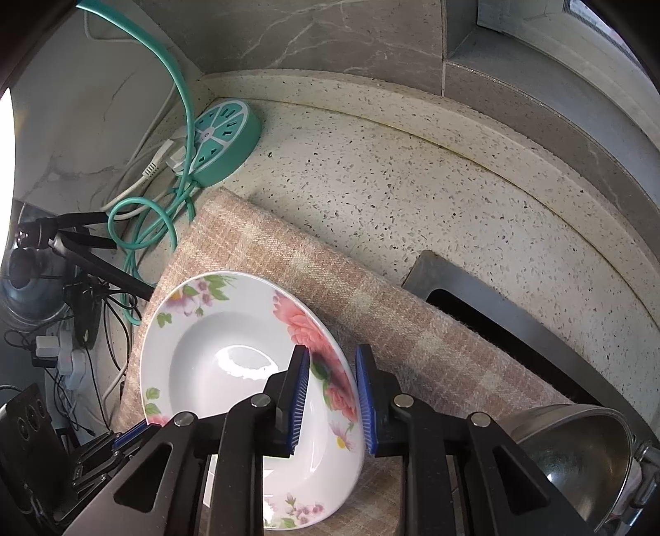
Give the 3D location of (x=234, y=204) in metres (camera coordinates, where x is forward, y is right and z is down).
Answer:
(0.189, -0.079, -0.066)

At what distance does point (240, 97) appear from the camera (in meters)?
0.272

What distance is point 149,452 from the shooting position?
0.151ft

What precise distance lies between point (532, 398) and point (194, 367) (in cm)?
24.0

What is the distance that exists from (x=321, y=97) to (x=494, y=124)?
6.63 inches

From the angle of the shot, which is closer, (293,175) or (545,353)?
(545,353)

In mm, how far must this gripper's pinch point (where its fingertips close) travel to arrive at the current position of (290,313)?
32

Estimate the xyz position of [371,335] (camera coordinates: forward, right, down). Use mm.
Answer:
(149, 24, 29)

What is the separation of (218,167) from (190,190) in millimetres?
42

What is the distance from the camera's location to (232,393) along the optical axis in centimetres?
16.2

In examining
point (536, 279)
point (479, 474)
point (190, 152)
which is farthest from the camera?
point (190, 152)

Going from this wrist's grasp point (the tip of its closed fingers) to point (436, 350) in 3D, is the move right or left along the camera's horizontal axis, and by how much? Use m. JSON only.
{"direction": "right", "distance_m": 0.060}

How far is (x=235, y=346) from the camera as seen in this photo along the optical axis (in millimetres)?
163

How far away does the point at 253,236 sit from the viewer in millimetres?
179

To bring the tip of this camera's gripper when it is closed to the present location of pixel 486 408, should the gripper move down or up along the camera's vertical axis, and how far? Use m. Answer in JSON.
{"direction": "down", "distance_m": 0.038}

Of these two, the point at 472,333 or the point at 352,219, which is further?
the point at 352,219

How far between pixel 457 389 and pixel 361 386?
0.076m

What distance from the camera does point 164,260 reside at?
0.825 feet

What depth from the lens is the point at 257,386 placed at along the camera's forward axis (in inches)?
6.22

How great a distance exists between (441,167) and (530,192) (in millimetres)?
83

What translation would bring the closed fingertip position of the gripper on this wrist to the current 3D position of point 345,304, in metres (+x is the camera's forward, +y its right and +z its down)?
(0.026, 0.008, -0.025)

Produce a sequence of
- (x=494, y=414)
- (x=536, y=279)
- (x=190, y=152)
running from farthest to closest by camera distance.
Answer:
1. (x=190, y=152)
2. (x=536, y=279)
3. (x=494, y=414)

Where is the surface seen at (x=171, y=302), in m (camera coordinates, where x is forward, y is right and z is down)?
(0.155, -0.113, 0.011)

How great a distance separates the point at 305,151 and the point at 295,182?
37 millimetres

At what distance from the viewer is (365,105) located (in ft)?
0.628

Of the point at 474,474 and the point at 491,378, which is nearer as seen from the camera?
the point at 474,474

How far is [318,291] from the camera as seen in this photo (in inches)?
6.36
